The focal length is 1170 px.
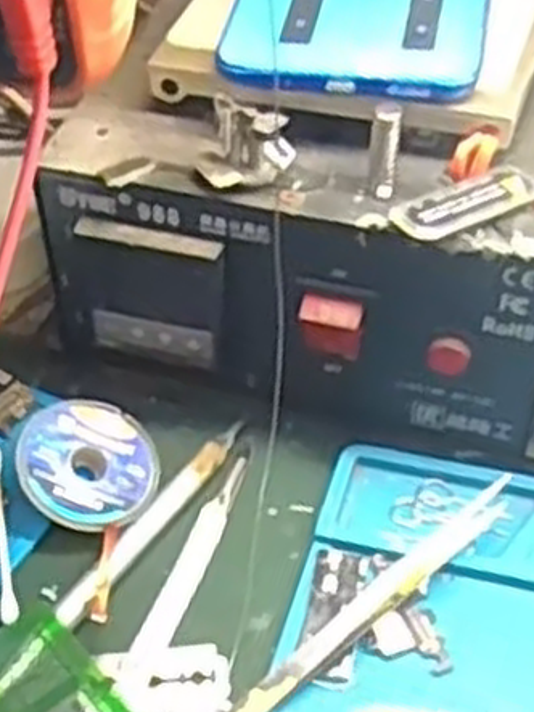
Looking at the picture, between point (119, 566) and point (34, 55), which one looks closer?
point (34, 55)

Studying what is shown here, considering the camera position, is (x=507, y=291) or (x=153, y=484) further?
(x=153, y=484)

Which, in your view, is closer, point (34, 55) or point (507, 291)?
point (34, 55)

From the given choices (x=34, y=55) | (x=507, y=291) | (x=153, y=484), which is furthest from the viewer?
(x=153, y=484)

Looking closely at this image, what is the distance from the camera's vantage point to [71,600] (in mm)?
340

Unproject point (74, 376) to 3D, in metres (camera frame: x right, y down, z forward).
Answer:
(-0.068, 0.008, 0.414)

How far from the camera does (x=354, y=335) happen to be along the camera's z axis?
36.0 cm

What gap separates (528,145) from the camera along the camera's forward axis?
1.182 feet

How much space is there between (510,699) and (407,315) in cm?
11.5

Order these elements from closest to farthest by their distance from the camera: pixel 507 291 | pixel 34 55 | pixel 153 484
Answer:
pixel 34 55
pixel 507 291
pixel 153 484

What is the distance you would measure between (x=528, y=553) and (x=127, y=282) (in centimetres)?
15.1

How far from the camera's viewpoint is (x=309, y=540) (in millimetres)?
361

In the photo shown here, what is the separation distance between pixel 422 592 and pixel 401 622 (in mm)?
13

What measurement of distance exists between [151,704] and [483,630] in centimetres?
9.8

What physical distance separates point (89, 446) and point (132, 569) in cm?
4.6

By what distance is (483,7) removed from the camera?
0.377 m

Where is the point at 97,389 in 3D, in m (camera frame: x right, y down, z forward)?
(-0.060, 0.012, 0.412)

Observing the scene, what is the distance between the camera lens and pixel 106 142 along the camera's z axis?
367 mm

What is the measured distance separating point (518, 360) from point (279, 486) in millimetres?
85

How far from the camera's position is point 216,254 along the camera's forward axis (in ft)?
1.170

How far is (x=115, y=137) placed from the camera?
0.369 metres

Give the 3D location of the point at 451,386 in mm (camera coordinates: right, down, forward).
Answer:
(57, 10, 369)

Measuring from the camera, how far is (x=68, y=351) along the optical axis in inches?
16.20
